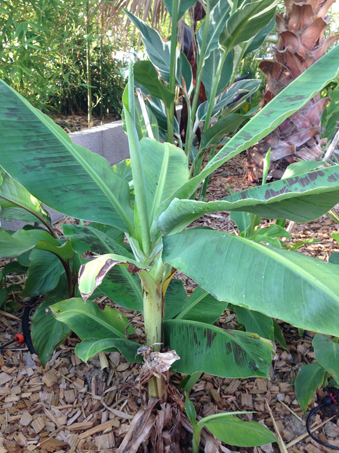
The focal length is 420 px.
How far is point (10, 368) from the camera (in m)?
1.148
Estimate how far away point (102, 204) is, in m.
0.937
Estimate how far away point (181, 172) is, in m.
1.003
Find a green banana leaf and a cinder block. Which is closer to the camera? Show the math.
Green banana leaf: pixel (217, 350), depth ≈ 94.3 cm
Cinder block: pixel (105, 141), depth ≈ 213.5 cm
Depths: 94.3 < 213.5
Answer: green banana leaf
